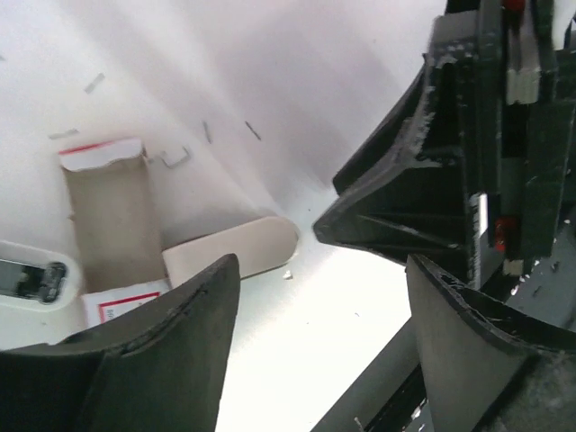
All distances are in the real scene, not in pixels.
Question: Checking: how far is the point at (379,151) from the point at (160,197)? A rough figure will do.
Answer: Best guess: 11 centimeters.

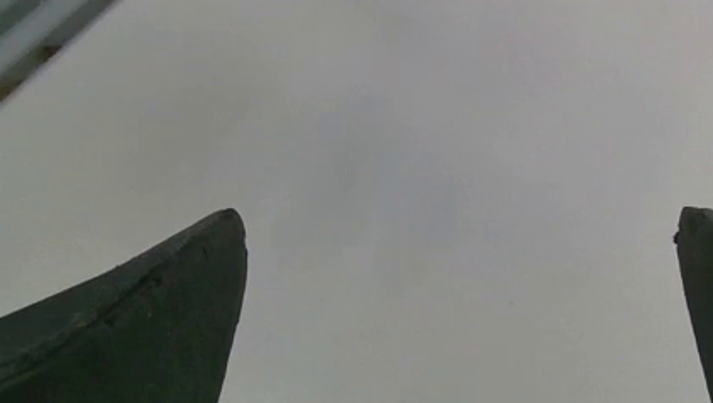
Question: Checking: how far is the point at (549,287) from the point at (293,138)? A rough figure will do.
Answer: Best guess: 11 centimeters.

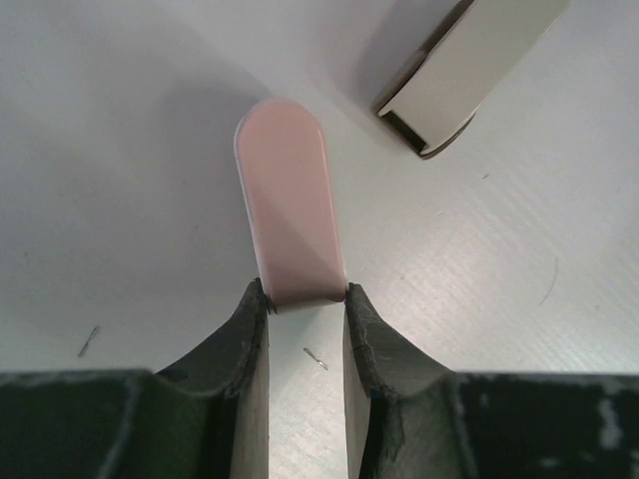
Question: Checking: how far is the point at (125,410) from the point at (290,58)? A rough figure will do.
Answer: Best guess: 14 centimeters.

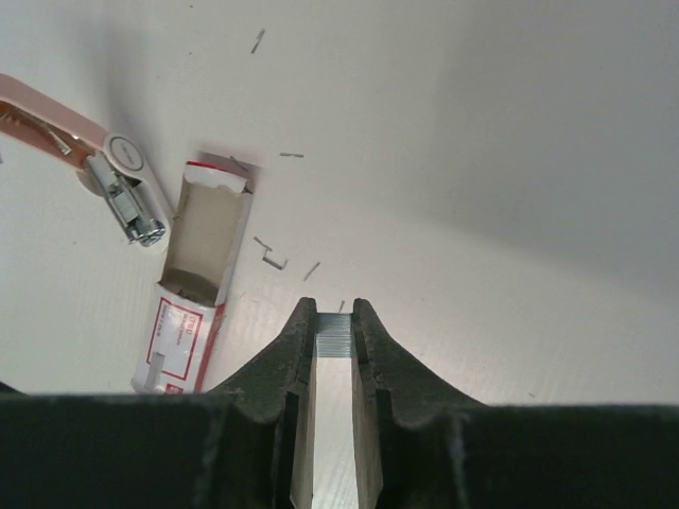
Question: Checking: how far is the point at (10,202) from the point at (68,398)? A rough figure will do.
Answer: Best guess: 32 centimeters.

